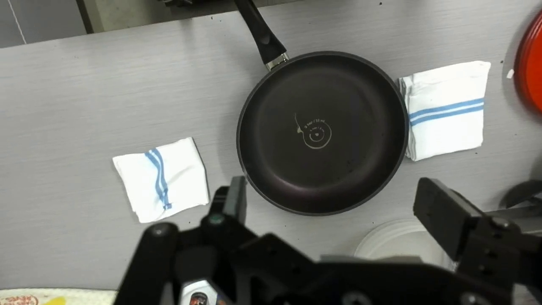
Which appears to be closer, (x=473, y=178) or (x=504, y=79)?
(x=504, y=79)

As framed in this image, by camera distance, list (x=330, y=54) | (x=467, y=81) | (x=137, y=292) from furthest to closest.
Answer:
(x=467, y=81) → (x=330, y=54) → (x=137, y=292)

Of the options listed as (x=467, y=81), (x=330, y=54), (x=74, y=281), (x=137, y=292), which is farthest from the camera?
(x=74, y=281)

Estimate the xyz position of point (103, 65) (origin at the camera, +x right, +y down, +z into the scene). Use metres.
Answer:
(-0.307, -0.160, 0.565)

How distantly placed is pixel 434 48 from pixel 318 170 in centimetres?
31.1

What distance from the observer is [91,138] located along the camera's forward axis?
0.611m

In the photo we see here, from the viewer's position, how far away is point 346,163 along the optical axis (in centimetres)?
62.5

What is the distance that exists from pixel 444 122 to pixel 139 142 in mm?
595

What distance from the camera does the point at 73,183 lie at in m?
0.644

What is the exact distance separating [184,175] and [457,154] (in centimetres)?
56.3

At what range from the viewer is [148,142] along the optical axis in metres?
0.615

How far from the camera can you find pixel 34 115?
0.594 metres

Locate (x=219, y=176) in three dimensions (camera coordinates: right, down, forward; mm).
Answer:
(-109, 47, 643)

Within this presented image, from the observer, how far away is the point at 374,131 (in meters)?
0.590

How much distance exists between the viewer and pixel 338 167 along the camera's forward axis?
0.628 metres

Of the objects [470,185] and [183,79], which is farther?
[470,185]

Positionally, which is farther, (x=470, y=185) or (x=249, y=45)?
(x=470, y=185)

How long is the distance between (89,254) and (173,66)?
1.558 ft

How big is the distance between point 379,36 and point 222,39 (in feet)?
0.921

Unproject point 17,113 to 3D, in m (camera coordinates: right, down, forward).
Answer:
(-0.483, -0.076, 0.591)

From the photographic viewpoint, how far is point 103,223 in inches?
26.76

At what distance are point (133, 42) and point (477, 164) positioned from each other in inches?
28.14

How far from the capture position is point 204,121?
0.604m
